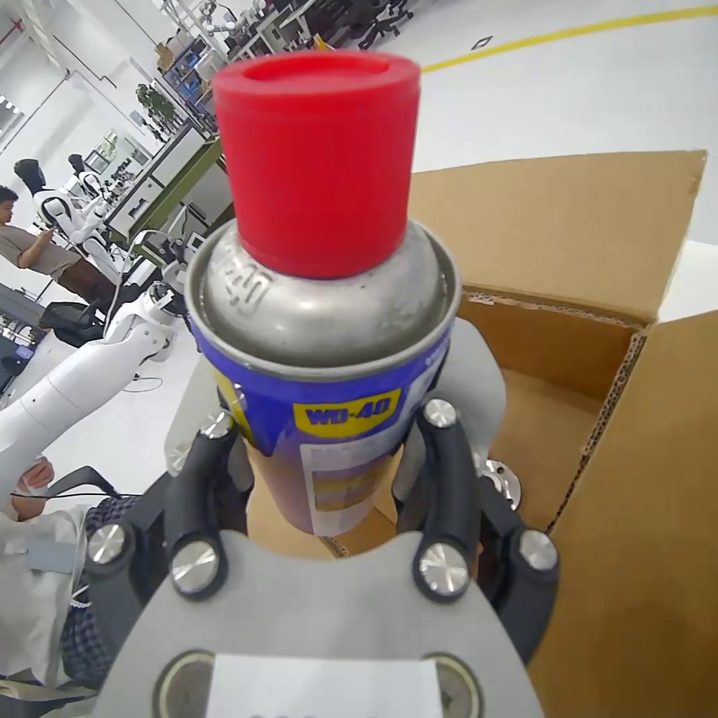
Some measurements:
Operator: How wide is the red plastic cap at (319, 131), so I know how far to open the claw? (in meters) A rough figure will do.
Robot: Approximately 0.03 meters
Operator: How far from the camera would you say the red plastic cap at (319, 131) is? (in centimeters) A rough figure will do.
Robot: Approximately 5 centimeters
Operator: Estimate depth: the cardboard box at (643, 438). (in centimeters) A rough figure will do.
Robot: Approximately 16 centimeters
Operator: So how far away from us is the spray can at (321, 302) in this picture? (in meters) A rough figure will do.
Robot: Approximately 0.06 meters
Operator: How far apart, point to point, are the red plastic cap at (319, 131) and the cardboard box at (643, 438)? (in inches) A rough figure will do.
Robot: Approximately 8 inches
